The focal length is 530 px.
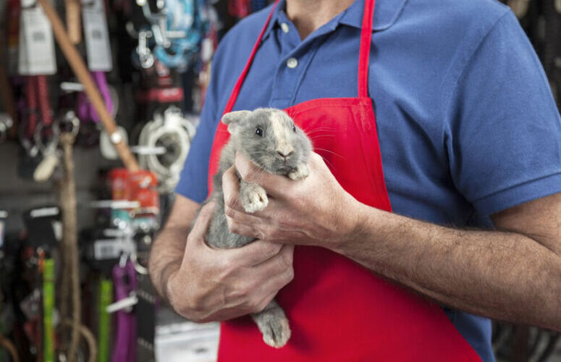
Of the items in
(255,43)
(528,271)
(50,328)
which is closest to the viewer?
(528,271)

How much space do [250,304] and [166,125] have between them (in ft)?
6.71

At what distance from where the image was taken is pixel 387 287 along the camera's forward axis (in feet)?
3.46

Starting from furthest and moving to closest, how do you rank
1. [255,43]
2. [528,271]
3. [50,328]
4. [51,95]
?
[51,95], [50,328], [255,43], [528,271]

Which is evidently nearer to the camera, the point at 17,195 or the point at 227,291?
the point at 227,291

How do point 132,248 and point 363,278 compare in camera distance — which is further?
point 132,248

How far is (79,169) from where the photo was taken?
3.12 metres

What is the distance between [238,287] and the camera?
106cm

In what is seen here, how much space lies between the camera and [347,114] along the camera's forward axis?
1075 millimetres

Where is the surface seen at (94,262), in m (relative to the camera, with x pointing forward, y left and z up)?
(2.79, 0.98, -0.43)

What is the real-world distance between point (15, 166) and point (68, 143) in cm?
48

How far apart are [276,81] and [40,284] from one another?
182cm

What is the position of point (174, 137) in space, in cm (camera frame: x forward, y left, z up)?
(297, 60, 24)

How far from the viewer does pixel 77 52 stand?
257 centimetres

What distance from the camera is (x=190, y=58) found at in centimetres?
295

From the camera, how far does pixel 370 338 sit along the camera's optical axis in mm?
1062

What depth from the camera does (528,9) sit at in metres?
3.46

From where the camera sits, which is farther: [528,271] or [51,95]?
[51,95]

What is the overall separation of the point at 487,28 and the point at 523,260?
1.44ft

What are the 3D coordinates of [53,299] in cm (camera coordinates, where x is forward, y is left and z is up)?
(250, 107, -56)

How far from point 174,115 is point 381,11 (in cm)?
197

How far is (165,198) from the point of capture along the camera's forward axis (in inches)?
123

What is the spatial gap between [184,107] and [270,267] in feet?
7.10
